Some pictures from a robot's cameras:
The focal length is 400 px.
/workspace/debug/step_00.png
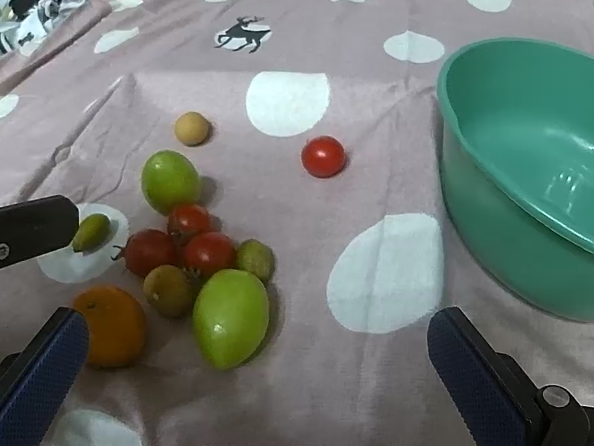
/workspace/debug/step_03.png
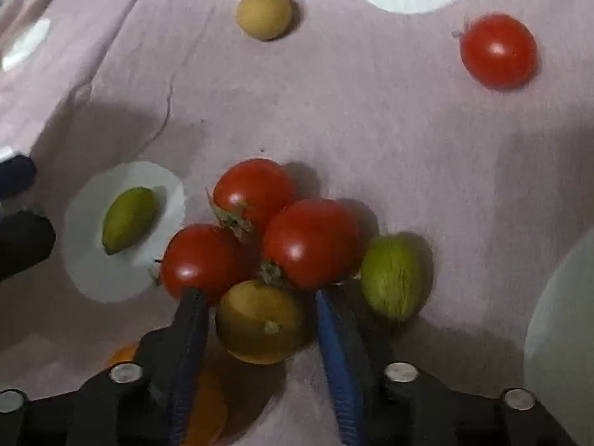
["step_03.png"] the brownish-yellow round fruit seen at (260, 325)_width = 2.5 cm
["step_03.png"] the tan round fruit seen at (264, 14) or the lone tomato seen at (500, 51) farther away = The tan round fruit
